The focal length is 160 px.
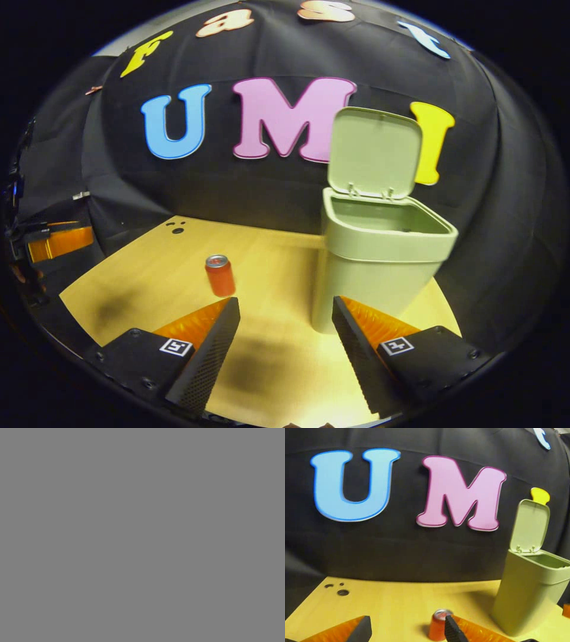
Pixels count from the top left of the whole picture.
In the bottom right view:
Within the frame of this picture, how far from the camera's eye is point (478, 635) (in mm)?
100

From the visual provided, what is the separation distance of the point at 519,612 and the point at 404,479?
625 millimetres

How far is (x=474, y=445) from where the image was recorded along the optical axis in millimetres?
531

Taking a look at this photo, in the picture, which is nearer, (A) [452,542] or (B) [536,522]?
(B) [536,522]

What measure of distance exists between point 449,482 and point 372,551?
43.2 cm

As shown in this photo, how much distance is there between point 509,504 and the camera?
0.617 meters

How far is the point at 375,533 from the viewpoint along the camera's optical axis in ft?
1.919

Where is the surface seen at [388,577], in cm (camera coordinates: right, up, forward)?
(-17.4, -21.8, 67.1)

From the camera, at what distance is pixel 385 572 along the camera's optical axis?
0.658 m

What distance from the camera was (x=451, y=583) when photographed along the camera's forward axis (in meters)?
0.744

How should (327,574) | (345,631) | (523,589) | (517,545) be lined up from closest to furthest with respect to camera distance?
(345,631), (523,589), (517,545), (327,574)

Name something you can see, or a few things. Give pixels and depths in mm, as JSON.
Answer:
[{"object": "orange pop can", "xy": [438, 624], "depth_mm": 330}, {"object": "counter", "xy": [387, 603], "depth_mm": 526}, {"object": "pale green garbage bin", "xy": [531, 591], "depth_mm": 323}]

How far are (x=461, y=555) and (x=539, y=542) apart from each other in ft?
1.134

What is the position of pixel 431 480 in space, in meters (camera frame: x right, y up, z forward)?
(0.019, 0.229, 0.554)

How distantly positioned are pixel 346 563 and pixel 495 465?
31.75 inches

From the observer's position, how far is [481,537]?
2.139 feet

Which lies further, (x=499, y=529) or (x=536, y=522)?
(x=499, y=529)

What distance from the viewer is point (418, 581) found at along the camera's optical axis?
705 mm
